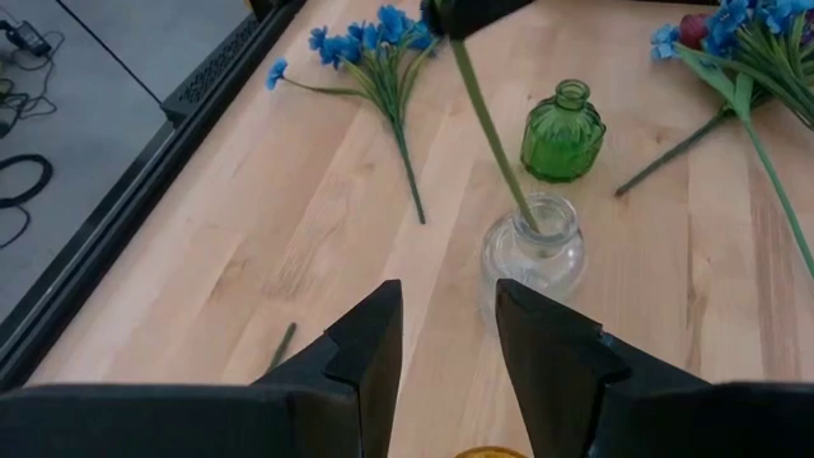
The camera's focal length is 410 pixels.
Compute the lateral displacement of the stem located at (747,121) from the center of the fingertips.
29.1cm to the right
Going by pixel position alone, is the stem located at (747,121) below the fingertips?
no
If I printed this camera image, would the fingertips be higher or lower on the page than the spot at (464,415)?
higher
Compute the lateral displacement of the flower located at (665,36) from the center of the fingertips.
22.9cm to the right
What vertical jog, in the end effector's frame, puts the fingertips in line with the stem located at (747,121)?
2.5cm up
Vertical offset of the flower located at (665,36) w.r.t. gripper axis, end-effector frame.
9.9cm up
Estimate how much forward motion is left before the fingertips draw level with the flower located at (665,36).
32.7cm
